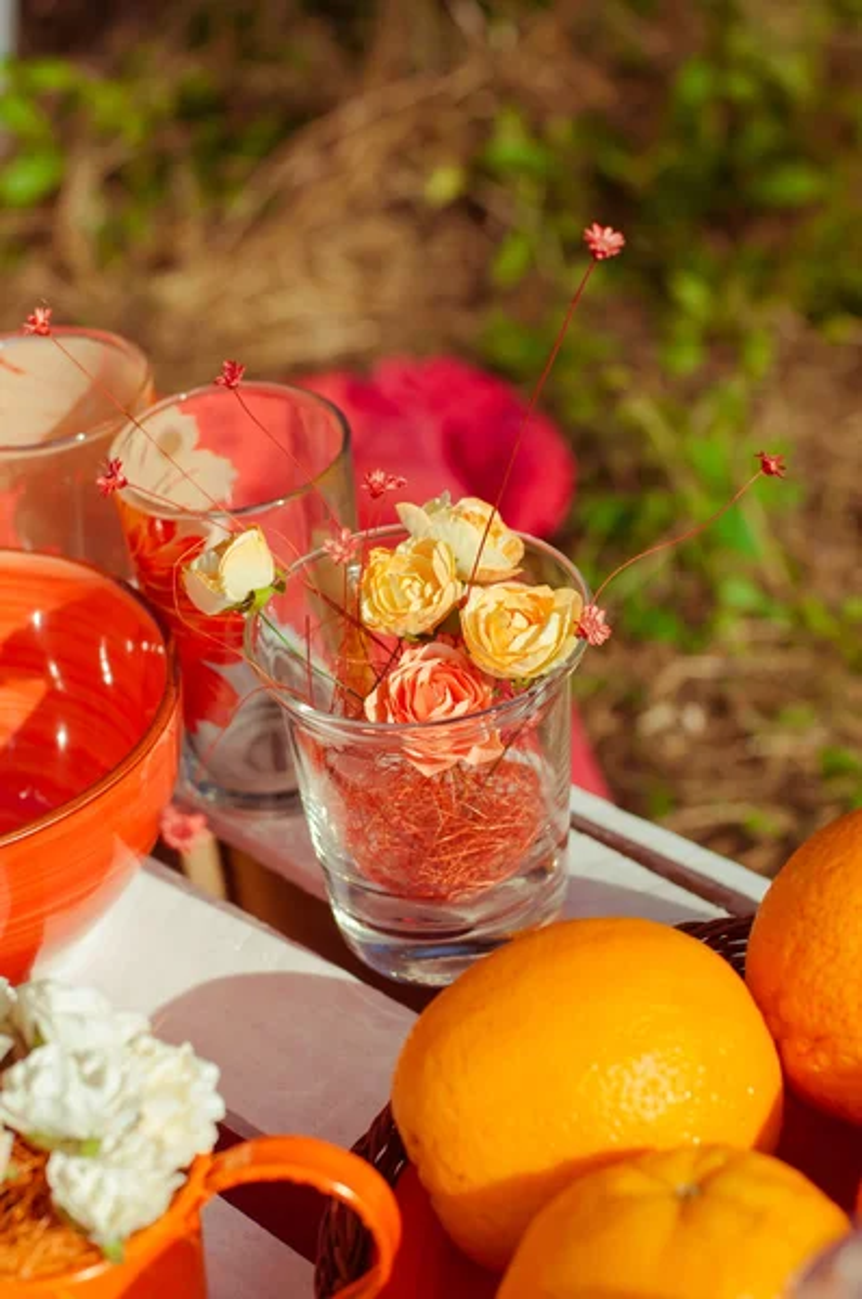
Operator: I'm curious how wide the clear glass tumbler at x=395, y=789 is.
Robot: 69 mm.
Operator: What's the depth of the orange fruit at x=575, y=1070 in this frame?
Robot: 478 mm.
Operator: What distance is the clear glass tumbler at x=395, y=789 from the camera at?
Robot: 556 mm.
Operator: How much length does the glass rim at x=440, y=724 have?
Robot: 75 mm.
